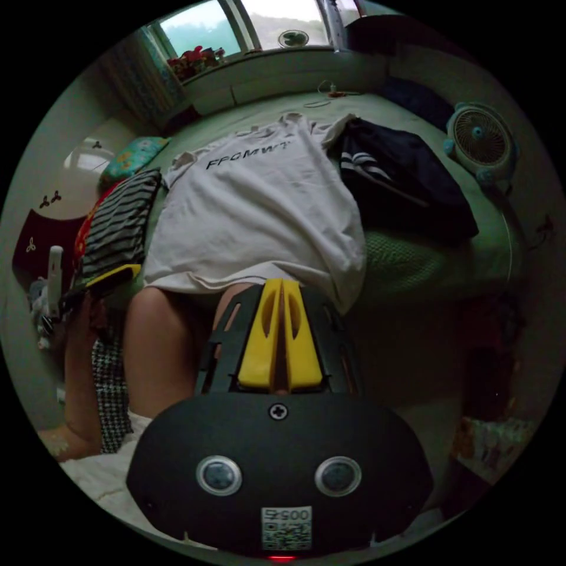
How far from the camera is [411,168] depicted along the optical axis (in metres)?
0.243

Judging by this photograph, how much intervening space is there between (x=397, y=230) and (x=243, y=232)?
340mm

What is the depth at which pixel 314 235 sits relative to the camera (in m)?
0.313

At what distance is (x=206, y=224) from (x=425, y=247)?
20.92 inches

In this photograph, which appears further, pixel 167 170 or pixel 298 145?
pixel 167 170

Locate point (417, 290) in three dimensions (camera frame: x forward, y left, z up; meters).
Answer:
(0.294, -0.289, -0.009)

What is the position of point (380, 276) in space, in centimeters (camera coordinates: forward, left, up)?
(30.5, -19.4, 2.0)

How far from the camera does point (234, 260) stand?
0.351m

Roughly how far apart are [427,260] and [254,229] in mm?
390

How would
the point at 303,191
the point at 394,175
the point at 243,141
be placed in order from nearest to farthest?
the point at 394,175, the point at 303,191, the point at 243,141

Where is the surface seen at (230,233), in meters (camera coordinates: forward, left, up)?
(0.372, 0.132, 0.128)

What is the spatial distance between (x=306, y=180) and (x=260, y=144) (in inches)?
12.26

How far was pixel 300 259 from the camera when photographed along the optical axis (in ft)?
1.052

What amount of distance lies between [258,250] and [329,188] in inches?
8.72

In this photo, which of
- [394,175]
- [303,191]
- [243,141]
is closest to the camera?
[394,175]

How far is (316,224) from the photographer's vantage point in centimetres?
32.3

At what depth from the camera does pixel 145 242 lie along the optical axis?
0.456m

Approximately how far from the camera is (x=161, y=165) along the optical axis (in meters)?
0.678

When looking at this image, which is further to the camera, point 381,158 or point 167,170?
point 167,170

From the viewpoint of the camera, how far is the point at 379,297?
32.4 centimetres

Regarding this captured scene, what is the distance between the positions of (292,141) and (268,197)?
0.288 m

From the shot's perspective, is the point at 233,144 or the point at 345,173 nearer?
the point at 345,173

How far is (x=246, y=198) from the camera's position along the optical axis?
0.393 m
